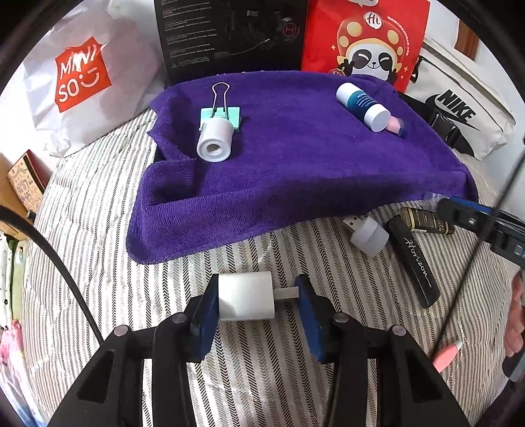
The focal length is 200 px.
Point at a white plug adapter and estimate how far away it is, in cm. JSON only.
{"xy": [246, 301], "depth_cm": 9.6}
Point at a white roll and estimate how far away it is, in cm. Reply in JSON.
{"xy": [215, 140], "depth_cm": 14.8}
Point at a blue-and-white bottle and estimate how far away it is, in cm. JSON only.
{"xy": [364, 105], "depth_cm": 18.5}
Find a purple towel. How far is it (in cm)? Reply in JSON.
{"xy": [295, 158], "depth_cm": 17.0}
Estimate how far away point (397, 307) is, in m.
0.113
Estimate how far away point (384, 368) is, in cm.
5.1
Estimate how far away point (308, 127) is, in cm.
19.4
